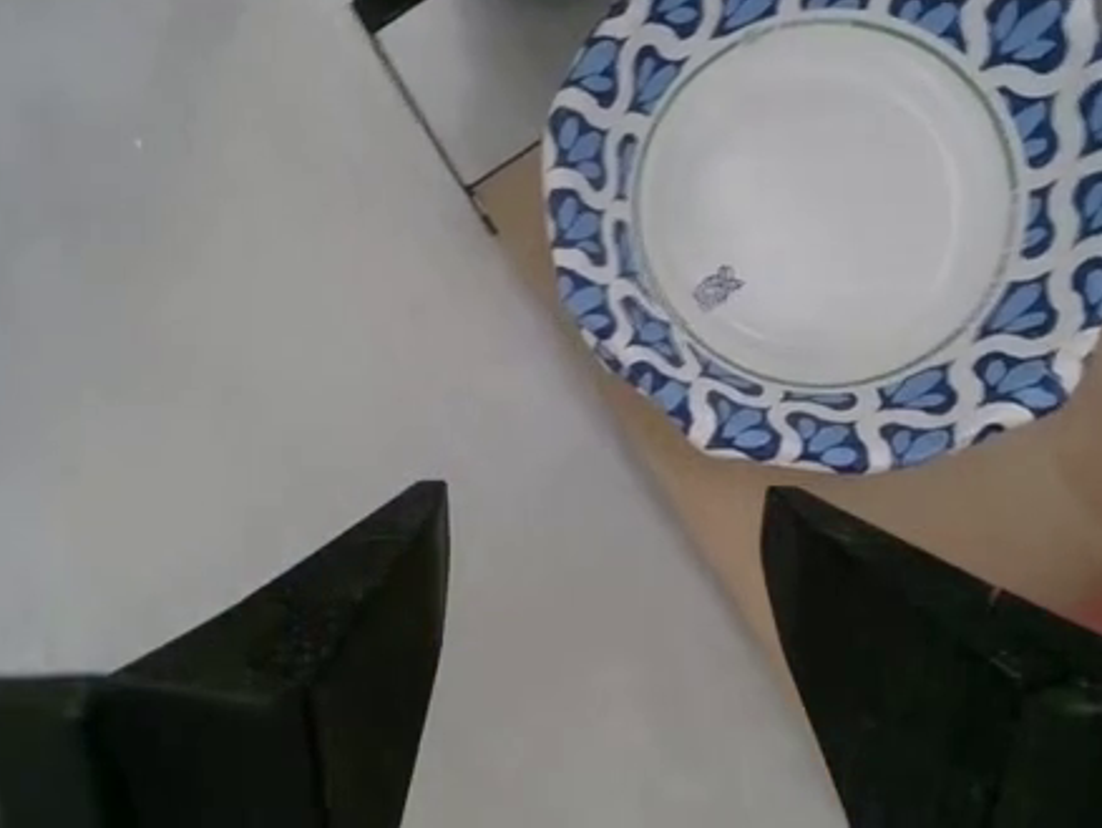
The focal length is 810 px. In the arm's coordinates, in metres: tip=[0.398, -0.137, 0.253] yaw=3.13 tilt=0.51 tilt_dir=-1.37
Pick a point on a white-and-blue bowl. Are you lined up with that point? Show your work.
White-and-blue bowl: at (854, 187)
Spot straight below the gripper: (620, 497)
Error right in the image ≈ 0.087 m
Error up in the image ≈ 0.111 m
Image right, in the arm's axes = (cos(yaw), sin(yaw)) = (cos(3.13), sin(3.13)) = (-1.000, 0.012)
Image up, in the arm's axes = (-sin(yaw), cos(yaw)) = (-0.012, -1.000)
Move = error right × image right + error up × image up = 0.087 × (-1.000, 0.012) + 0.111 × (-0.012, -1.000) = (-0.088, -0.110) m
New position = tip + move = (0.398, -0.137) + (-0.088, -0.110) = (0.310, -0.247) m
Distance to move = √((-0.088)² + (-0.110)²) = 0.141 m
Lined up (within 0.02 m)? 0.141 ≥ 0.02, so no
